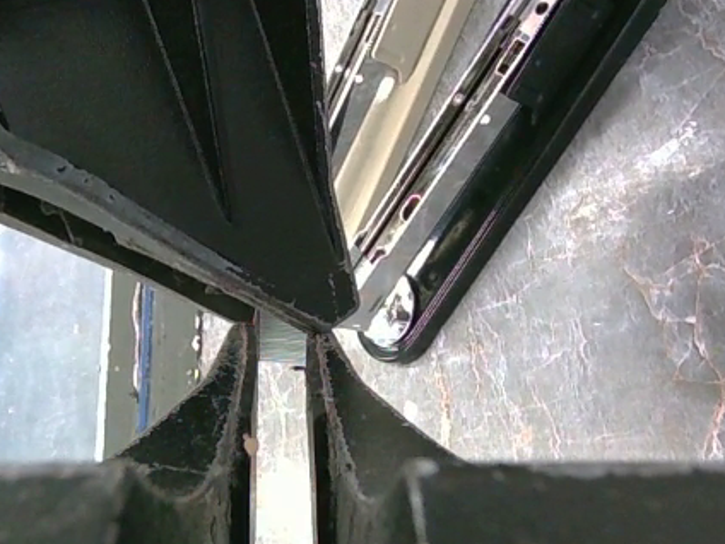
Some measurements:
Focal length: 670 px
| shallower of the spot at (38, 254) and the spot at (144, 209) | the spot at (144, 209) |
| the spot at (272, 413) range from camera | 30.8 centimetres |
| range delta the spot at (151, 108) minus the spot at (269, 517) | -19.2 centimetres |
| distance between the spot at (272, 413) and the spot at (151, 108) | 22.1 centimetres |
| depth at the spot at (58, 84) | 9.6 centimetres |
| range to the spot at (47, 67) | 9.5 centimetres |
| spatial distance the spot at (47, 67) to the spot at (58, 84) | 0.3 centimetres |
